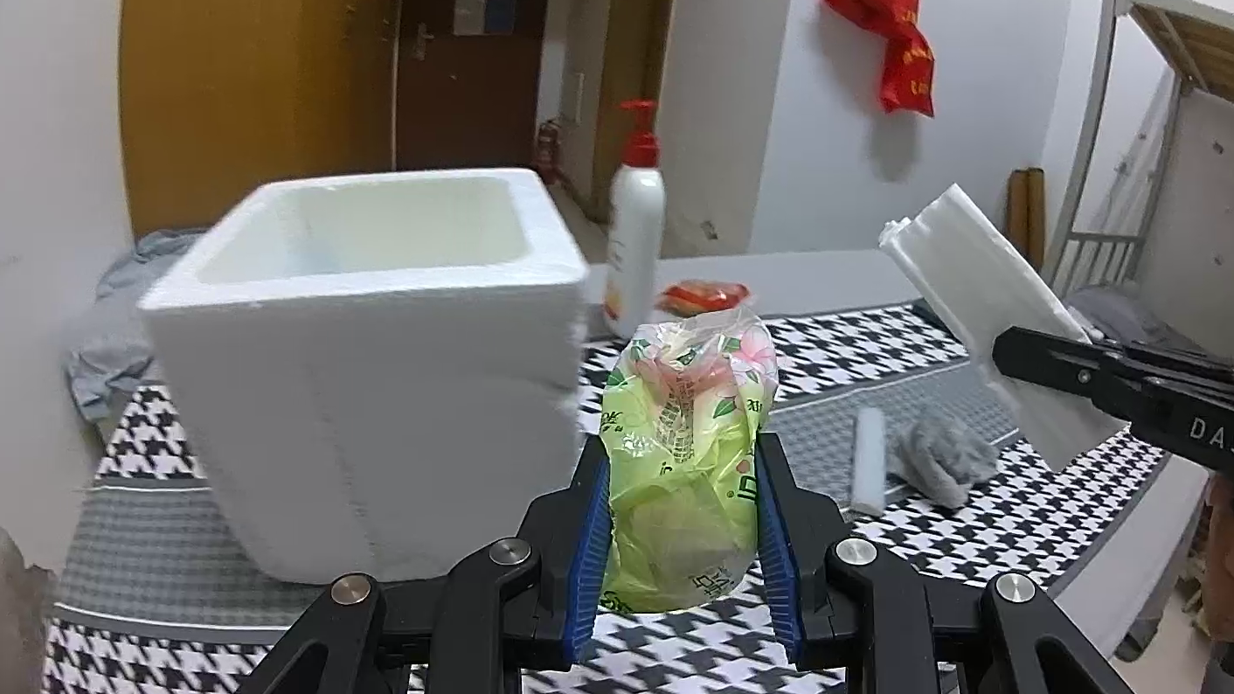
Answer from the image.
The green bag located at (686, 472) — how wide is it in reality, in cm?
3.0 cm

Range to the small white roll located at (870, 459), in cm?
34.5 cm

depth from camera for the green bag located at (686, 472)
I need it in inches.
4.1 in

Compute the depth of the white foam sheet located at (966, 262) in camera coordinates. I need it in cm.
17.9 cm

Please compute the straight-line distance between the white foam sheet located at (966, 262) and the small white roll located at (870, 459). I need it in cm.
20.6 cm

